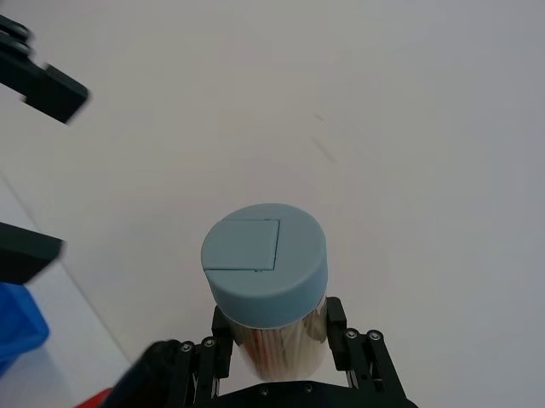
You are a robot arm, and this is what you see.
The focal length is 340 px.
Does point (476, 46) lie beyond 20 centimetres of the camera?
yes

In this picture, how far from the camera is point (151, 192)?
42.3 centimetres

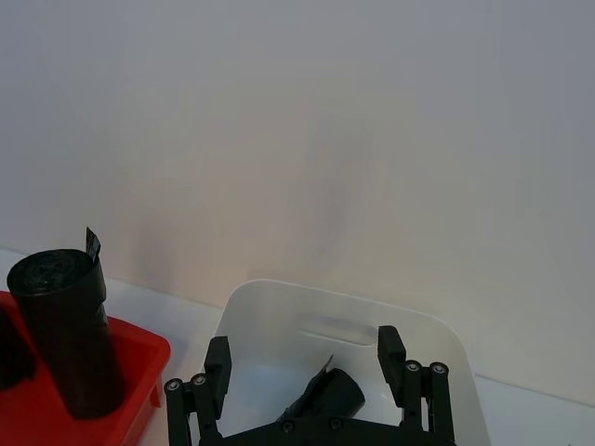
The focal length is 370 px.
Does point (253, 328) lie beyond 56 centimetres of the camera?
no

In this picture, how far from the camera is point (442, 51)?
22.6 centimetres

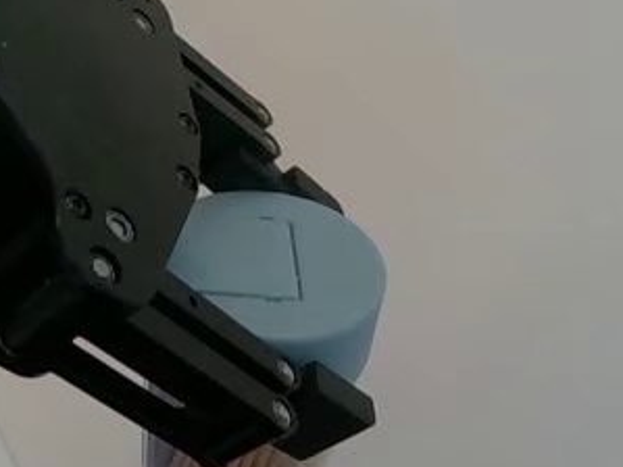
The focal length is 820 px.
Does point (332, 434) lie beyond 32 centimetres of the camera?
no

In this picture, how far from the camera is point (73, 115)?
12.5 centimetres

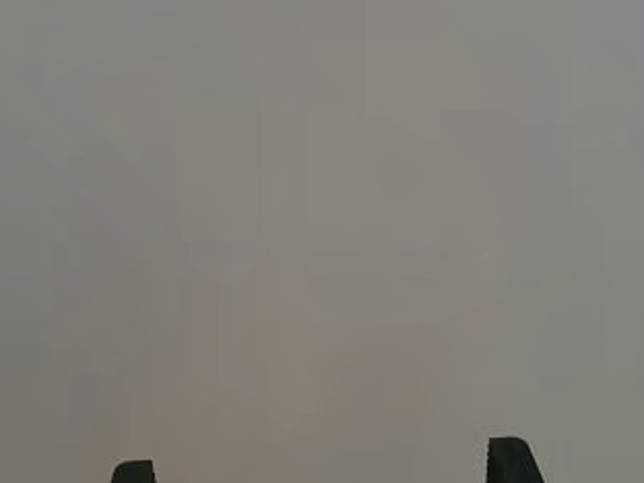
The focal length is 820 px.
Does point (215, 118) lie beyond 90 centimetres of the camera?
no

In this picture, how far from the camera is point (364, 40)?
35.7 centimetres

